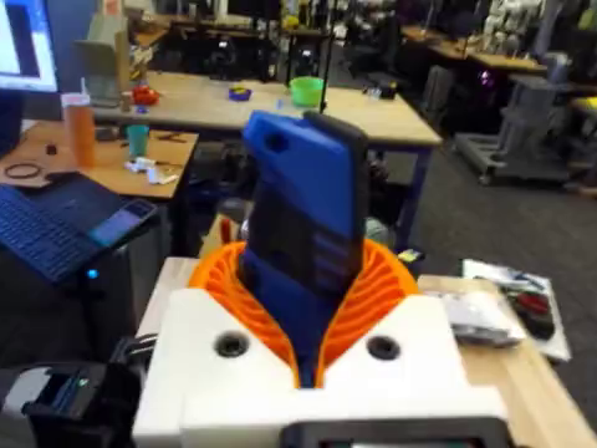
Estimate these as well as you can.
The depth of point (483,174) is 3.83 m.
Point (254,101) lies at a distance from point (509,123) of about 2.44 m.
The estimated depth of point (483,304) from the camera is 0.97 m.
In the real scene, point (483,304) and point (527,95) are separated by 3.35 m, point to point.
